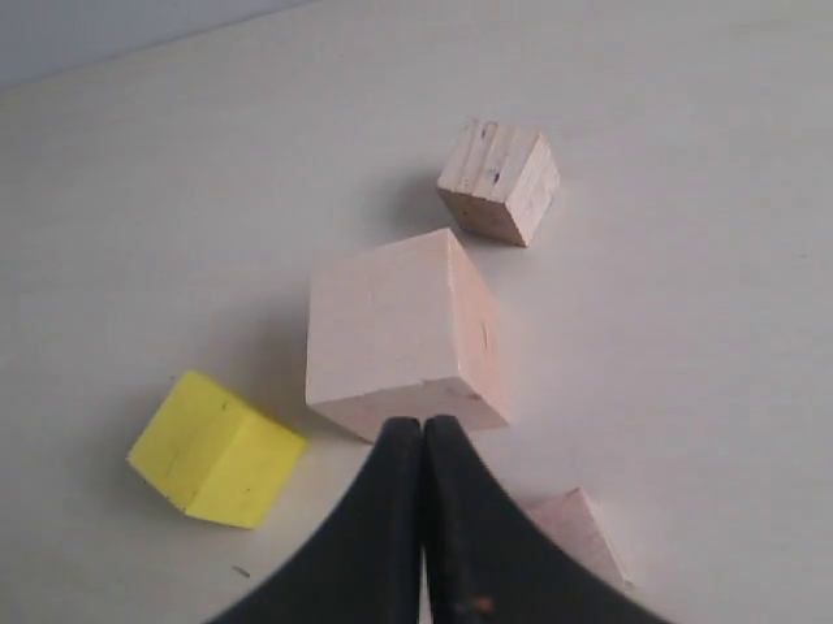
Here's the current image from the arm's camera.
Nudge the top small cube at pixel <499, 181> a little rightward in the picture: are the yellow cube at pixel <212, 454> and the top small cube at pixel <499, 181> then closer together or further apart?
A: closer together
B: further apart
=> B
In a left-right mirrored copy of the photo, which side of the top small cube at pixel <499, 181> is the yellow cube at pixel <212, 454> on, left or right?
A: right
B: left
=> A
